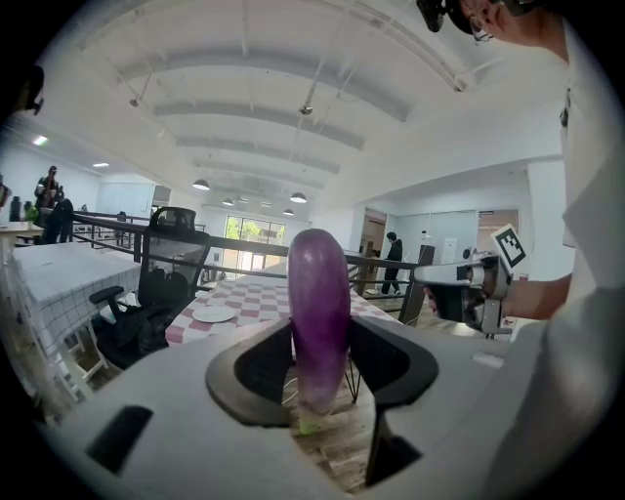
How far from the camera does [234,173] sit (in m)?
4.70

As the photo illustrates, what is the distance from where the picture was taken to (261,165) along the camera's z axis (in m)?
4.46

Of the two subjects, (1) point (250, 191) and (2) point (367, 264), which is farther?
(1) point (250, 191)

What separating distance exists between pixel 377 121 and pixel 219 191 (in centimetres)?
627.7

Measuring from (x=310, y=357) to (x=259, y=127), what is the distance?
4.36 m

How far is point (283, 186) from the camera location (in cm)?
559.1

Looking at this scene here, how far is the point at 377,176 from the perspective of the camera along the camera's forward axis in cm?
288.8

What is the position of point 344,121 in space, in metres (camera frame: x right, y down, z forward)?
(0.602, -2.751, 2.563)

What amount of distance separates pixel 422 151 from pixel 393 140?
87.5 cm

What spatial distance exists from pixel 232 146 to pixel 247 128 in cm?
95.3

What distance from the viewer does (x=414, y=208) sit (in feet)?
10.15

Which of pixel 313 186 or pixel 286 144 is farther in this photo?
pixel 313 186

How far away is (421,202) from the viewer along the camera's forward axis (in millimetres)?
2671

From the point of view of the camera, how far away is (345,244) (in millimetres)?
4146

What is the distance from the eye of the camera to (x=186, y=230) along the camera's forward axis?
72.8 cm

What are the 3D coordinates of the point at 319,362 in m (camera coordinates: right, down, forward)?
(0.002, 0.078, 0.087)

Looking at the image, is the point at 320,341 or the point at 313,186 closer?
the point at 320,341

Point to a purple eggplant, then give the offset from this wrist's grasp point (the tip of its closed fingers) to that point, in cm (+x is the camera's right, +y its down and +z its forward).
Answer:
[318, 312], offset (-0.6, -1.5, -2.4)
